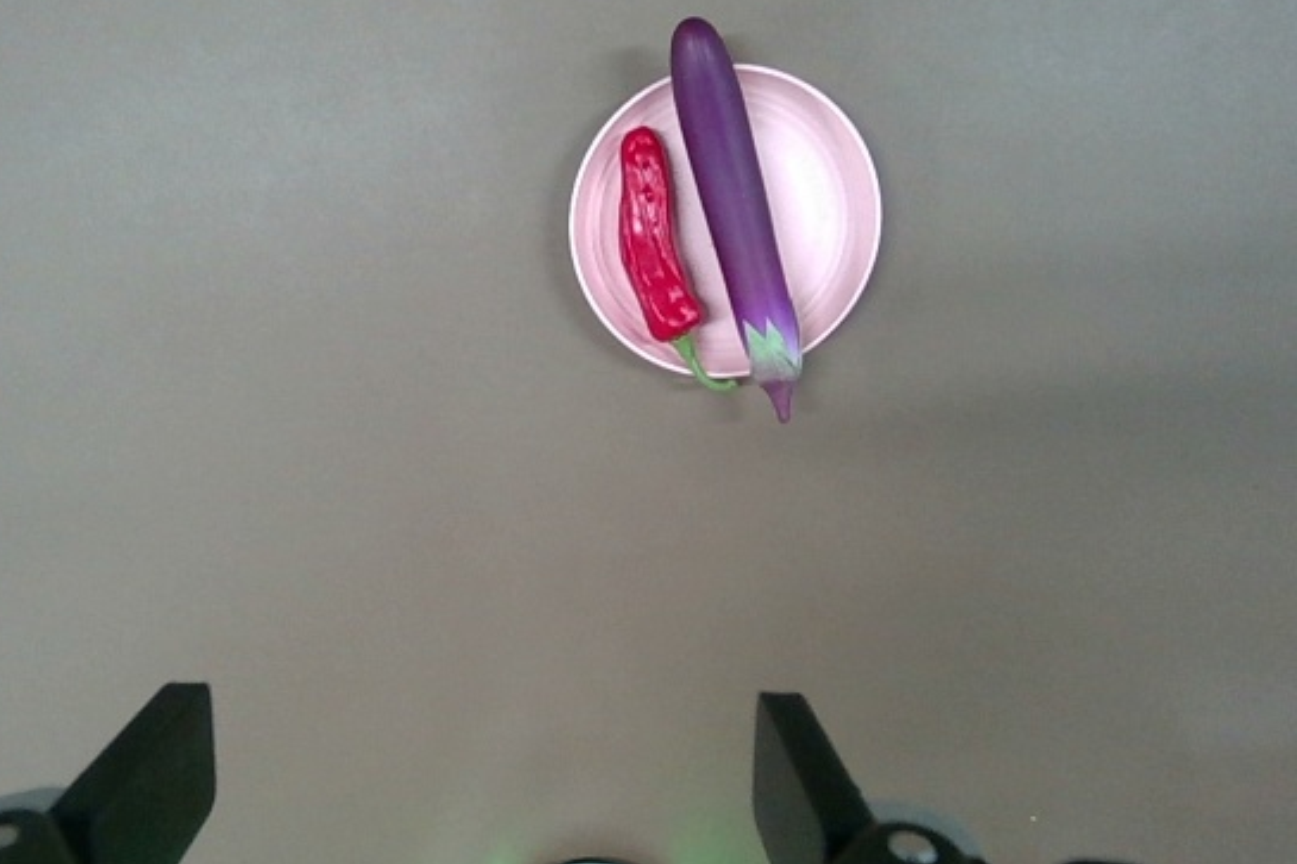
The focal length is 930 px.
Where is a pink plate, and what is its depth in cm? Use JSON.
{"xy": [817, 167], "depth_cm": 59.5}
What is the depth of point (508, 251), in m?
0.630
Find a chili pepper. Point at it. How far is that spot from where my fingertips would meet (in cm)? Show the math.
Where the fingertips would meet: pixel (485, 747), depth ≈ 16.4 cm
Chili pepper: pixel (648, 255), depth ≈ 58.7 cm
Ahead = object depth − fingertip depth = 58.7 − 16.4 = 42.3 cm
Right of the fingertips ≈ 7.7 cm
Down from the fingertips ≈ -15.3 cm
Straight-line distance = √(ahead² + right² + down²) = √(42.3² + 7.7² + (-15.3)²) = 45.6 cm
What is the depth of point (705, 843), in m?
0.724
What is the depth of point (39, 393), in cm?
67.5
